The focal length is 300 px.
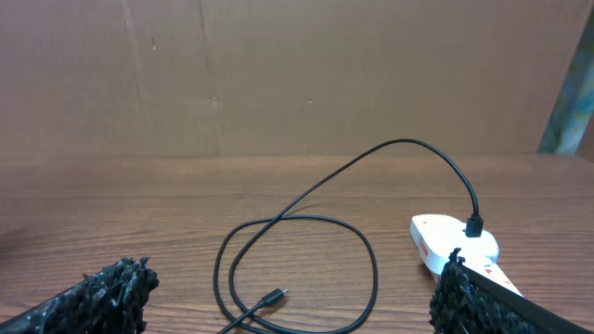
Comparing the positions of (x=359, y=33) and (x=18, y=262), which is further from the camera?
(x=359, y=33)

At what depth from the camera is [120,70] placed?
1.908 feet

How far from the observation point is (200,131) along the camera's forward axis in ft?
2.057

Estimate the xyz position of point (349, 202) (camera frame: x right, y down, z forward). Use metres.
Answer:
(0.085, 0.057, 0.469)

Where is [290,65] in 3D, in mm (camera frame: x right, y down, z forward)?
(-8, -189, 567)

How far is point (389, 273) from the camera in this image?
0.337m

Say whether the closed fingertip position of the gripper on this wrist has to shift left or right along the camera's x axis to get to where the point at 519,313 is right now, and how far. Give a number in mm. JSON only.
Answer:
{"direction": "right", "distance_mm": 48}

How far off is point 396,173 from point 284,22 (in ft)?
1.116

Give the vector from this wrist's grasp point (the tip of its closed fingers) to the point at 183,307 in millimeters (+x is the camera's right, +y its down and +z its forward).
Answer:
(-112, 109, 208)

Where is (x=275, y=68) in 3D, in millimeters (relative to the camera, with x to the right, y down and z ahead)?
(-36, -185, 570)

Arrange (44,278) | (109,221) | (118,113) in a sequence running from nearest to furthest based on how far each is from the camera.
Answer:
(44,278) → (109,221) → (118,113)

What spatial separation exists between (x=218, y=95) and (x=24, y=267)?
1.293 feet

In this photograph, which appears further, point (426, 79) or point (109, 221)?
point (426, 79)

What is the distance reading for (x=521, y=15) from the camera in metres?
0.514

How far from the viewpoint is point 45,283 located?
0.335m

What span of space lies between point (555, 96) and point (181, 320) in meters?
0.726

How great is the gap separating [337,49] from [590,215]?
0.462 m

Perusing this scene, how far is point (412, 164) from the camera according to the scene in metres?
0.586

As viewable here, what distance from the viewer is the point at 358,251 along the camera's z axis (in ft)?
1.216

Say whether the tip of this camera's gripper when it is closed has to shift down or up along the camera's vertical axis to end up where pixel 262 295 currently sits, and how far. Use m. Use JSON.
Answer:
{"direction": "down", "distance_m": 0.101}

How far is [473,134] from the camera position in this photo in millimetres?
608

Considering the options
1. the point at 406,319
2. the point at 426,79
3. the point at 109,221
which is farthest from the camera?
the point at 426,79

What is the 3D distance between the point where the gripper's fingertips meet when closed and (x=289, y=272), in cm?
26.3

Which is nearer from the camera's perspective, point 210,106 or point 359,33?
point 359,33

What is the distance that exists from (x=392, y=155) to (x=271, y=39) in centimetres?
33.1

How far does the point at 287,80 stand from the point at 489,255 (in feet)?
1.424

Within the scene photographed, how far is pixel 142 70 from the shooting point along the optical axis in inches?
22.88
